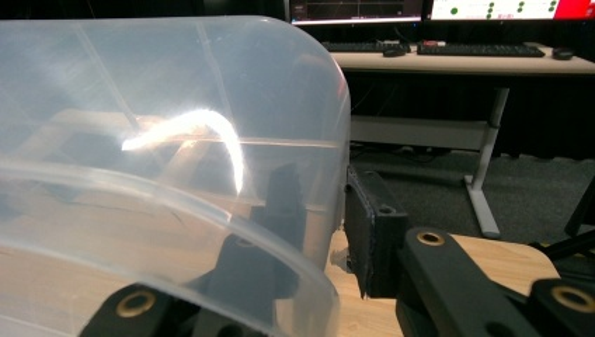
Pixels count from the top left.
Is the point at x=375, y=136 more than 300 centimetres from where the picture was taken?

no

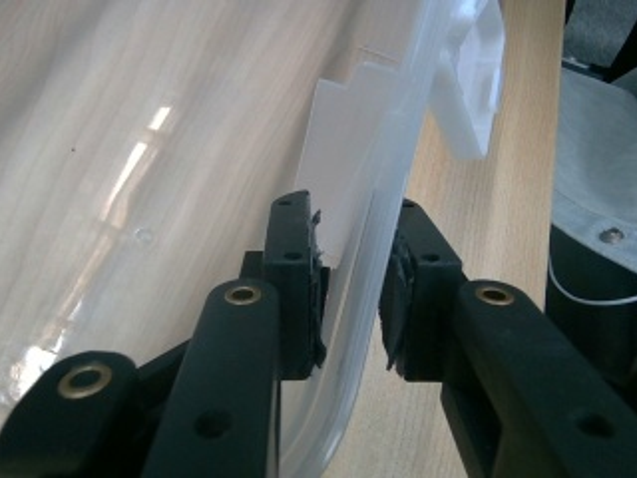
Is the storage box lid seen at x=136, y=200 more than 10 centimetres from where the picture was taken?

yes

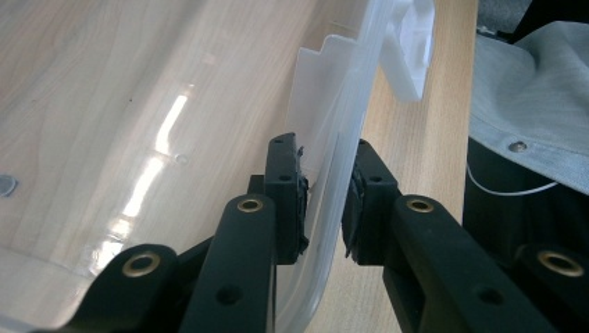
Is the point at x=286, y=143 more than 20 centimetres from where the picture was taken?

no

